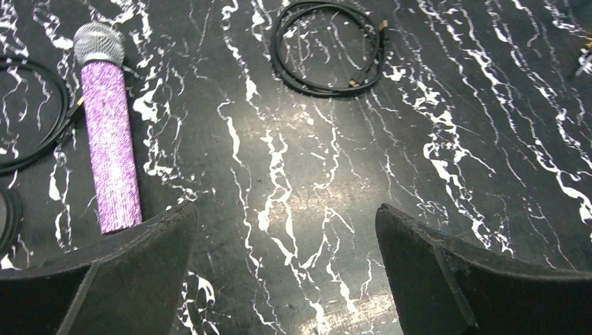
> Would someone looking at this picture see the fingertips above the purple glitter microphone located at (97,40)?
No.
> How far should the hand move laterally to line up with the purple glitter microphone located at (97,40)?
Left by 0.208 metres.
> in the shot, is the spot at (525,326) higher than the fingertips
No.
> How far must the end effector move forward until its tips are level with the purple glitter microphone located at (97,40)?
0.234 metres.
